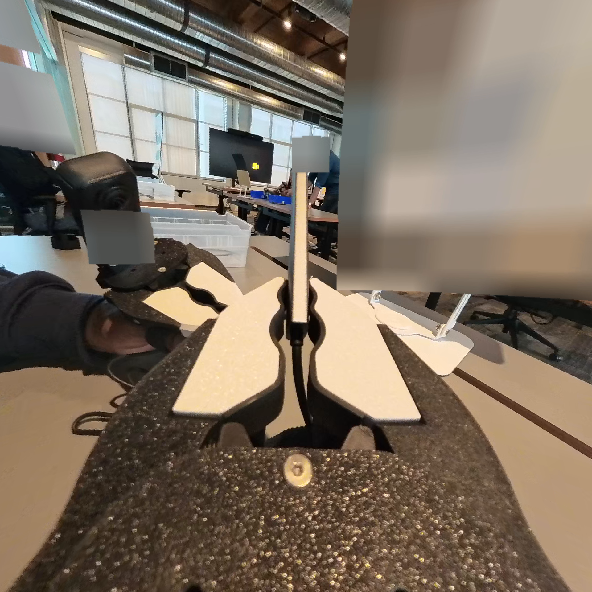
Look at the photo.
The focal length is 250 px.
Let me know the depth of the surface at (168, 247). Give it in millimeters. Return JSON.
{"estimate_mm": 237}
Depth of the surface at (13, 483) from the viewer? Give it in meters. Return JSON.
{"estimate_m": 0.163}
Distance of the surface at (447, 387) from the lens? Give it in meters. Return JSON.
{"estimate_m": 0.073}
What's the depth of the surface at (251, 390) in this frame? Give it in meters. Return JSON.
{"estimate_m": 0.069}
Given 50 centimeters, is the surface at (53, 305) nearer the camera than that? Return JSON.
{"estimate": true}
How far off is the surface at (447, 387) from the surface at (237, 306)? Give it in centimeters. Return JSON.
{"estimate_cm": 7.8}
